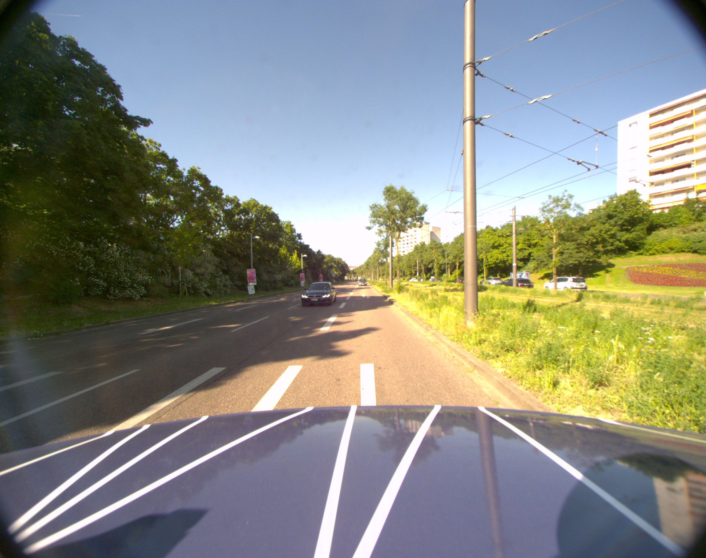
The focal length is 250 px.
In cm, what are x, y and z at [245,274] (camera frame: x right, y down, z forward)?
(-1276, -90, 2912)

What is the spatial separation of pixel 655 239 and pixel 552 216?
1212 inches

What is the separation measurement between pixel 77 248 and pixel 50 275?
2.21 metres

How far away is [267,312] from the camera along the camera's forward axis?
13512 millimetres

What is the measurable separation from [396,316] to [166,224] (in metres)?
20.6

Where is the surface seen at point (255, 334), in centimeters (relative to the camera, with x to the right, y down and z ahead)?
(-319, 169, 798)

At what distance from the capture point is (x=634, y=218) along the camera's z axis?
112 ft

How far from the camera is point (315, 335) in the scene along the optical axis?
762cm

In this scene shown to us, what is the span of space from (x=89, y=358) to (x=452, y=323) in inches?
357

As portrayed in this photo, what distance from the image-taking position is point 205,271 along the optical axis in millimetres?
23497

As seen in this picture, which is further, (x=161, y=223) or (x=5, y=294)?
(x=161, y=223)

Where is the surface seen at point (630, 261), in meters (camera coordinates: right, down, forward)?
(38.66, -2.85, 34.76)

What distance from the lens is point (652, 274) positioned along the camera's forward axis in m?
29.6

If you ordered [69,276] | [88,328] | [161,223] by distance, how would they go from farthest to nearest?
[161,223]
[69,276]
[88,328]

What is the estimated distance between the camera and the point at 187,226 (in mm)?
20867

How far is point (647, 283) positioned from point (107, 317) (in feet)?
155

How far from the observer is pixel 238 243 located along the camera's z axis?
32.6 meters

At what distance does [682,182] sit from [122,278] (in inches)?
3855

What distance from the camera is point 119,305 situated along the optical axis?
14194mm

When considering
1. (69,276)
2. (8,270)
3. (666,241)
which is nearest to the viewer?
(8,270)

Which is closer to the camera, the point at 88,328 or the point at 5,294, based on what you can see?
the point at 88,328

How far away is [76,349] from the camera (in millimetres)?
6892

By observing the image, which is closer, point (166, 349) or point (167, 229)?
point (166, 349)
